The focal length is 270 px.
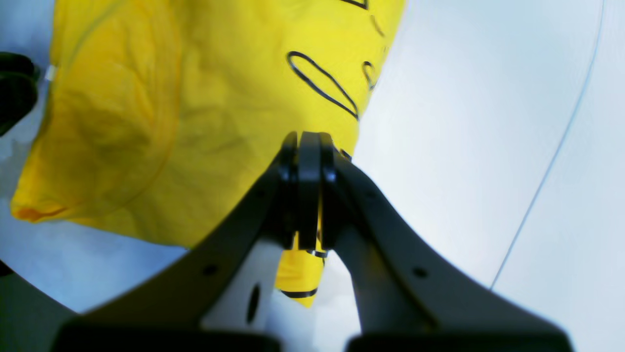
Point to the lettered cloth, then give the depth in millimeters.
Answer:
[195,121], 196 millimeters

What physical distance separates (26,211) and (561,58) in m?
0.43

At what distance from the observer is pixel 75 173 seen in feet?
0.63

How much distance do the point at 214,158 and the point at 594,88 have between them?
0.960 ft

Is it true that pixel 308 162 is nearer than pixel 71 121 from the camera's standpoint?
Yes

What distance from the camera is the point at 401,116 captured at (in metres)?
0.21

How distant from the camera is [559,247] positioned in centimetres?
20.5

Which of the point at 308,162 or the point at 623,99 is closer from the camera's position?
the point at 308,162

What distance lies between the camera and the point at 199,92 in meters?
0.19

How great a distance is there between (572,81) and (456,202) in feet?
0.42

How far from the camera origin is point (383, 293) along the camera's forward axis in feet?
0.21

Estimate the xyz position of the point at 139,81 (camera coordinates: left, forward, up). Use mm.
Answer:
(120, 183, 65)

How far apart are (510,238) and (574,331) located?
0.300ft

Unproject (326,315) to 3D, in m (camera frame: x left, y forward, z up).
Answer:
(-0.011, 0.213, -0.111)

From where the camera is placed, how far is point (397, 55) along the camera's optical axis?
0.20 m

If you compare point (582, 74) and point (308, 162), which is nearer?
point (308, 162)

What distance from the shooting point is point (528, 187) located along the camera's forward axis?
0.672 ft

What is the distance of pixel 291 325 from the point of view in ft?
0.70
